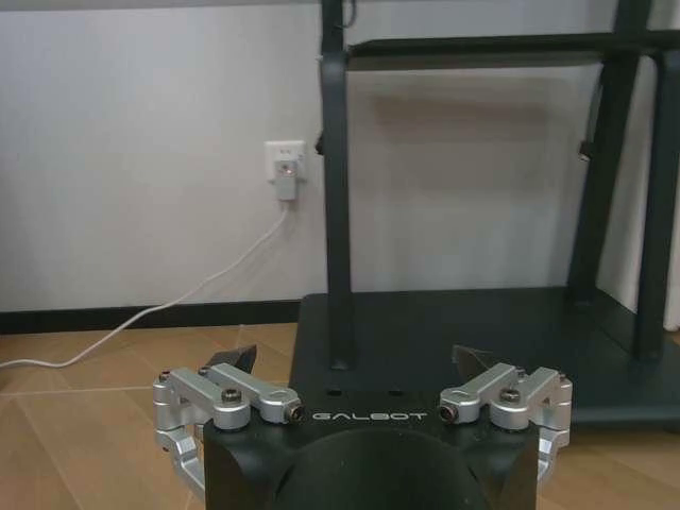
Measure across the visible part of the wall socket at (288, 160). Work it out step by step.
Physical span ≈ 8.5 cm
Opposite edges: (265, 162), (304, 160)
Span in pixels = √((304 − 265)² + (162 − 160)²) = 39 px
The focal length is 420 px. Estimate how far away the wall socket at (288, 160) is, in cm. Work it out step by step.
Distance = focal length × physical span / span in pixels = 420 × 8.5 / 39 = 91.5 cm
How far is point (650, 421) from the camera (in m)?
0.593
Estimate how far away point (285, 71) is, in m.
0.843
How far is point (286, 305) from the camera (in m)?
1.027
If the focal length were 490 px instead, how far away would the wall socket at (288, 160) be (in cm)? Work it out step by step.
Distance = focal length × physical span / span in pixels = 490 × 8.5 / 39 = 106.8 cm
